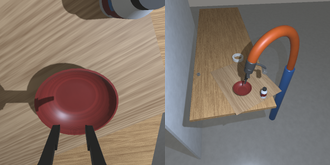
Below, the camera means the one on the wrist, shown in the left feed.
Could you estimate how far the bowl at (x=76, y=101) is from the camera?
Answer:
~9.4 in.
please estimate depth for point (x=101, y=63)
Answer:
~8.3 in.
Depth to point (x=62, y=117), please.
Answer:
~9.6 in.
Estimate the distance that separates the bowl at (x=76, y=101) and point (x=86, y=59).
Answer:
~3.3 in.
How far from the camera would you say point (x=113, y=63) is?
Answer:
~8.4 in.
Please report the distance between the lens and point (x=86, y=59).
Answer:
~8.1 in.
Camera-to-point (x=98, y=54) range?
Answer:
~8.0 in.
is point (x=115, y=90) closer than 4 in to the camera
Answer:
No.
